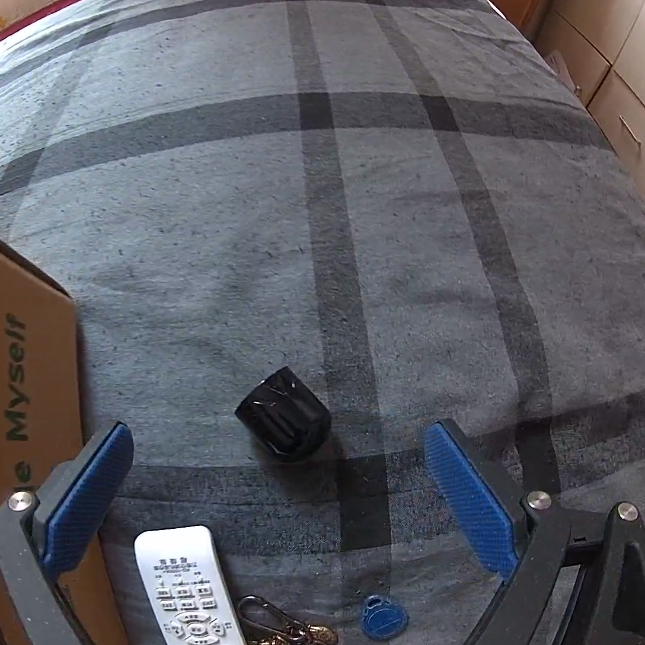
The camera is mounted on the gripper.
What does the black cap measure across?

4.4 cm

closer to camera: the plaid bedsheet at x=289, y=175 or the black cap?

the black cap

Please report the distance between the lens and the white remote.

14.8 cm

